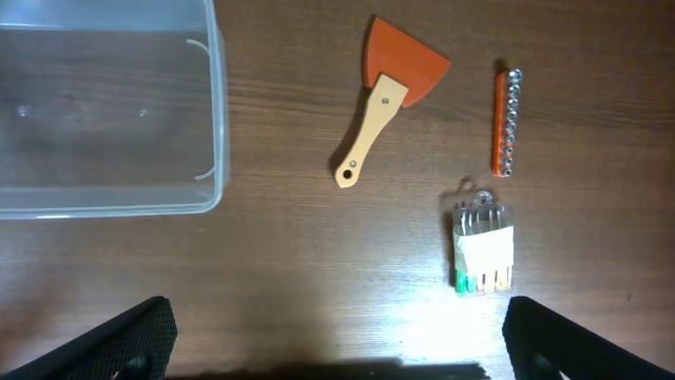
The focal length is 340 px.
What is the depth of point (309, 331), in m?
0.417
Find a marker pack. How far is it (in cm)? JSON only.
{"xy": [485, 248], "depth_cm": 39.5}
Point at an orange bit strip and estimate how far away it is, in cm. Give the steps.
Location: (506, 120)
Opposite edges: (497, 176), (509, 68)
Span in pixels = √((509 − 497)² + (176 − 68)²) = 109 px
Physical span ≈ 12.3 cm
Depth = focal length × physical span ÷ span in pixels = 340 × 12.3 ÷ 109 = 38.4 cm
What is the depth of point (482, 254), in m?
0.396
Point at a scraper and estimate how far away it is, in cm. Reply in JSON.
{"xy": [385, 106], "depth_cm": 37.4}
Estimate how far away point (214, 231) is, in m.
0.389
